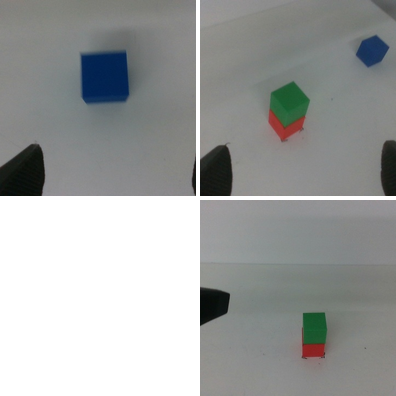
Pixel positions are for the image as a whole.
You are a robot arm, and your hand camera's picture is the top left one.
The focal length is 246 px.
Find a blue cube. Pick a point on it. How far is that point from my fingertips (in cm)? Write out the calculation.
Where the fingertips would meet: pixel (118, 163), depth ≈ 11.9 cm
Blue cube: pixel (104, 77), depth ≈ 24.6 cm
Forward = object depth - fingertip depth = 24.6 - 11.9 = 12.7 cm
Right of the fingertips ≈ -0.7 cm
Down from the fingertips ≈ -5.1 cm
Total distance = √(forward² + right² + down²) = √(12.7² + (-0.7)² + (-5.1)²) = 13.7 cm
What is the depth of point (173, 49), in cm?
30.6
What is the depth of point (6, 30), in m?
0.313
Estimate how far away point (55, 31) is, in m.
0.312
